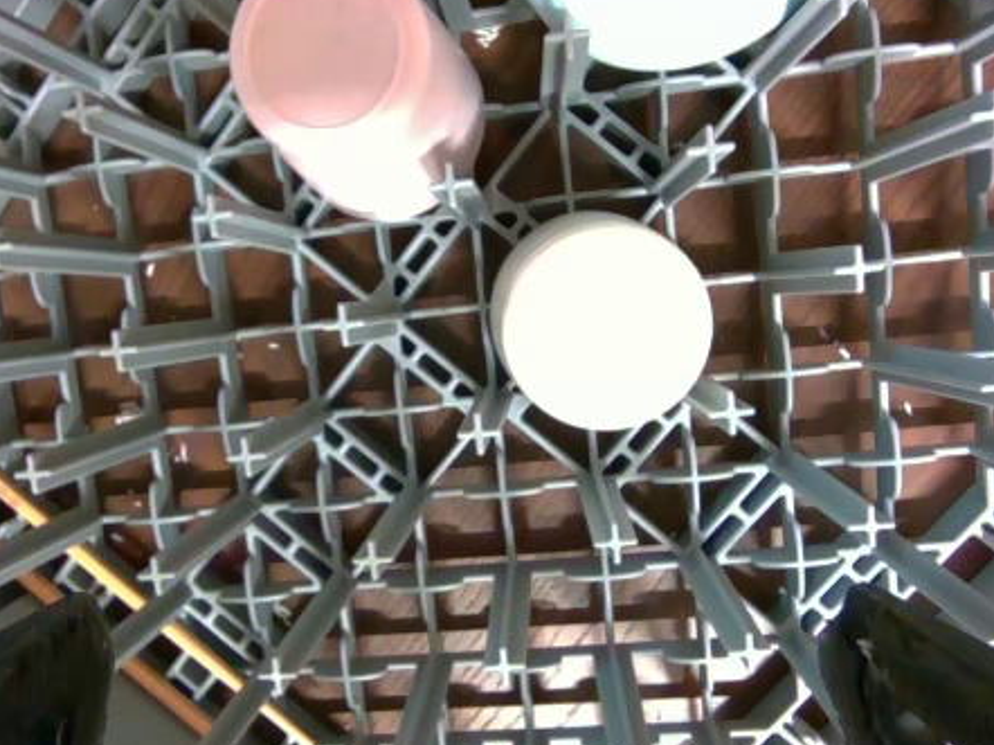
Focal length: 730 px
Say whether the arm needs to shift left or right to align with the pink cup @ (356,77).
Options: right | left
left
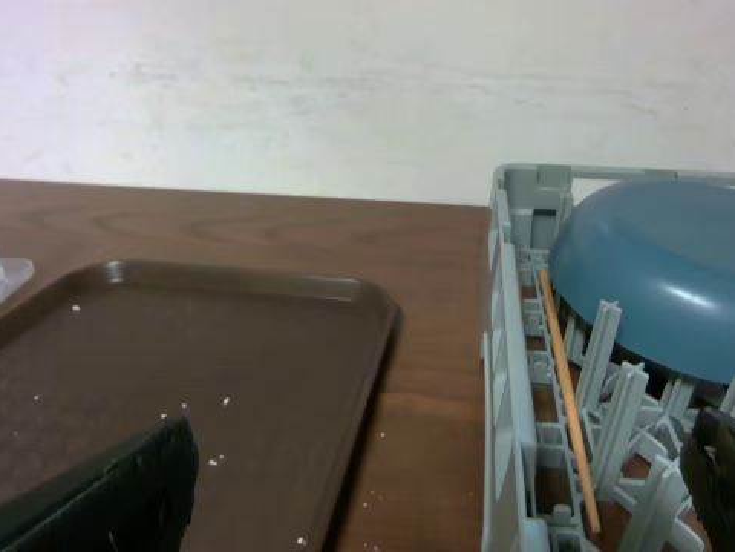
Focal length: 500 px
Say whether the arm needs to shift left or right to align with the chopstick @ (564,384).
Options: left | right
right
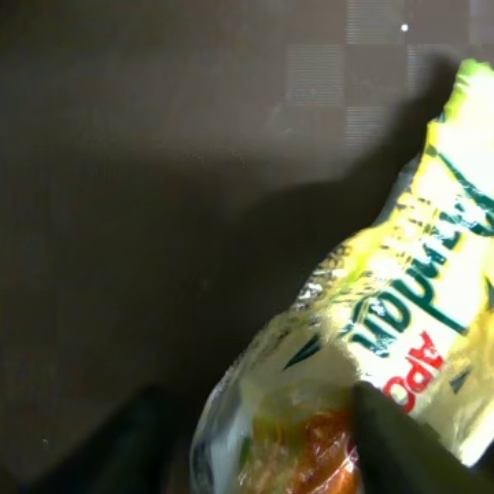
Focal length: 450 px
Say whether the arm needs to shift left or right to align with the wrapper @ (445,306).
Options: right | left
right
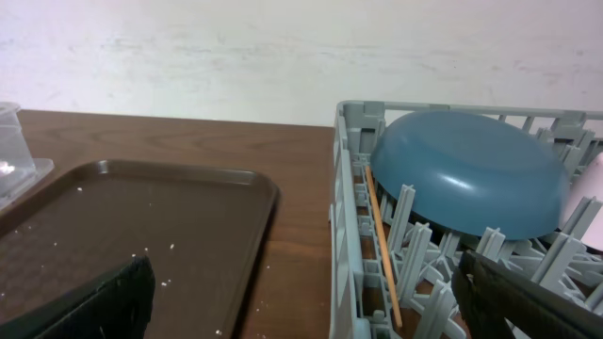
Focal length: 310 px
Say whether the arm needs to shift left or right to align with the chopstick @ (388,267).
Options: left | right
right
